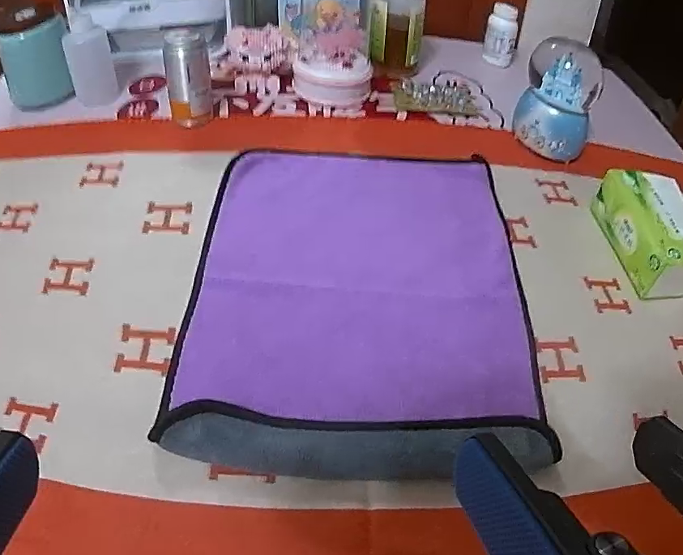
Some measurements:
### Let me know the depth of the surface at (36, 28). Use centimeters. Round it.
51 centimeters

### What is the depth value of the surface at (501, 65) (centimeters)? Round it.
76 centimeters

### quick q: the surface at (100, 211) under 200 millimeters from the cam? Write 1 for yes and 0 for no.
0

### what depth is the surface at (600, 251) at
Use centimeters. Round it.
50 centimeters

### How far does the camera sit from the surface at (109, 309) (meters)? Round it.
0.39 meters

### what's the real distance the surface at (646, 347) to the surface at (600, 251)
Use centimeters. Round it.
12 centimeters

